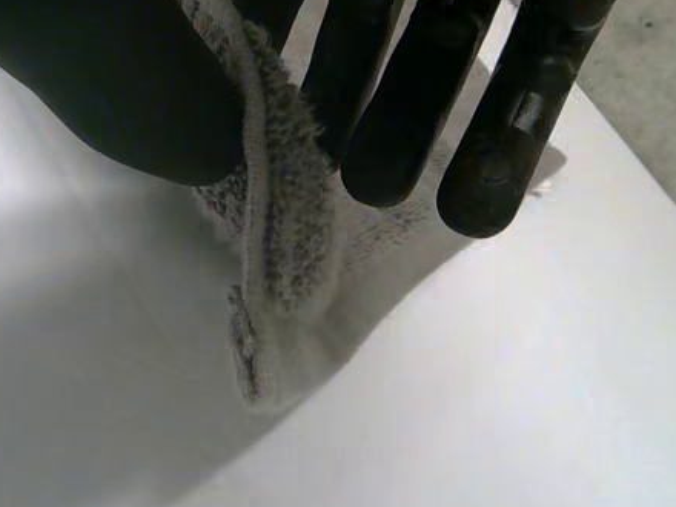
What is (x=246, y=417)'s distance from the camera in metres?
0.27

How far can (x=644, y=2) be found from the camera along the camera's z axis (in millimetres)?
550

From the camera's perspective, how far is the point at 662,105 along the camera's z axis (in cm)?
56.8

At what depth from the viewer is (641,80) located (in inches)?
22.50

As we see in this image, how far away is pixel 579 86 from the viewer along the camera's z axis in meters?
0.60

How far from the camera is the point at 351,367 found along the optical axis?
30.7 cm
